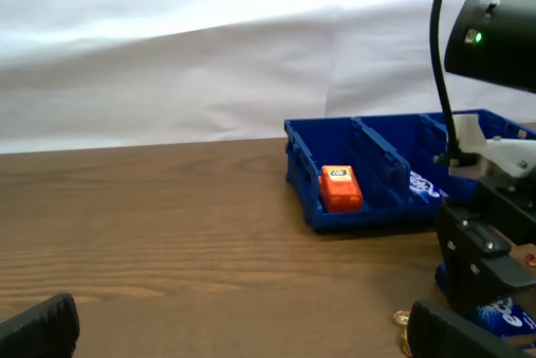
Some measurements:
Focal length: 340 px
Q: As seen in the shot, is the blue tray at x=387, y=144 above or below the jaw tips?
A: above
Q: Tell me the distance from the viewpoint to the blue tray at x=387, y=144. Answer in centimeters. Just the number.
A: 39.3
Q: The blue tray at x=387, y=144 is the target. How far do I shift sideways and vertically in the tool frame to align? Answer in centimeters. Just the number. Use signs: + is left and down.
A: -15.4, 5.3
